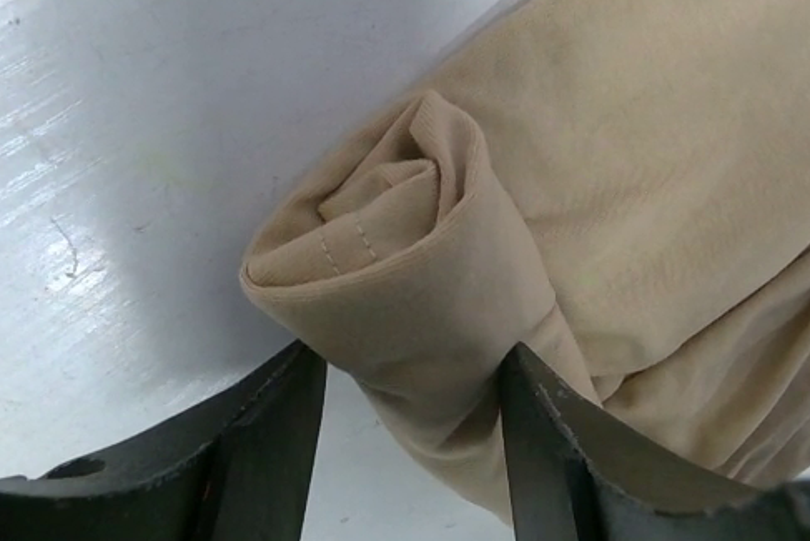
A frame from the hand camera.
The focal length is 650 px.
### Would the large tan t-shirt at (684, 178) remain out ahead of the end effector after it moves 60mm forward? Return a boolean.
false

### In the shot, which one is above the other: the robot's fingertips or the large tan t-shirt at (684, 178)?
the large tan t-shirt at (684, 178)

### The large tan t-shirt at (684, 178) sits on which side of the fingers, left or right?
right

